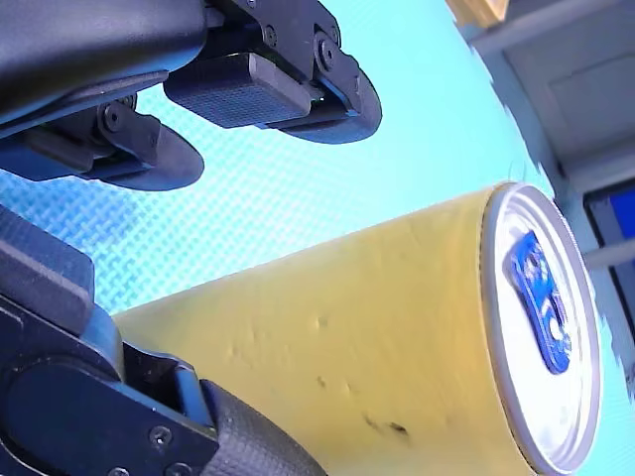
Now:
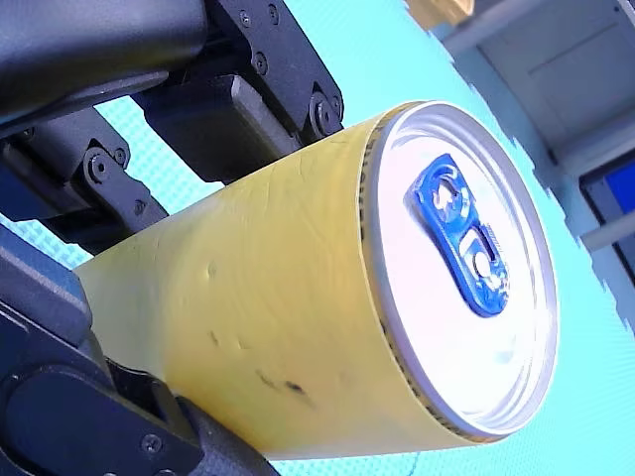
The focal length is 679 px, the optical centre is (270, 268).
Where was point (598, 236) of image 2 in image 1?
[597, 257]
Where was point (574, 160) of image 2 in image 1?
[581, 176]
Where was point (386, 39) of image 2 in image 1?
[432, 48]
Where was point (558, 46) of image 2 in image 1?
[582, 63]
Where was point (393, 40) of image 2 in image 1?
[438, 49]
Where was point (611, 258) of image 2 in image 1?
[604, 278]
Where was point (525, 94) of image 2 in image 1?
[542, 105]
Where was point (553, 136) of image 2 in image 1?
[564, 151]
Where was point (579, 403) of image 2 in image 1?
hidden
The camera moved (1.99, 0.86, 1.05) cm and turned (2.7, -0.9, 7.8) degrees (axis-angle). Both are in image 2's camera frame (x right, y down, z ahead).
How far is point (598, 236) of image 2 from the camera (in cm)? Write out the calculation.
Same point in image 1: (597, 257)
Lens distortion: too large to triangulate
Depth: about 164.1 cm
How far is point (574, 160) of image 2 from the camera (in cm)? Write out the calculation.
Same point in image 1: (581, 176)
Lens distortion: too large to triangulate
Depth: about 229.0 cm
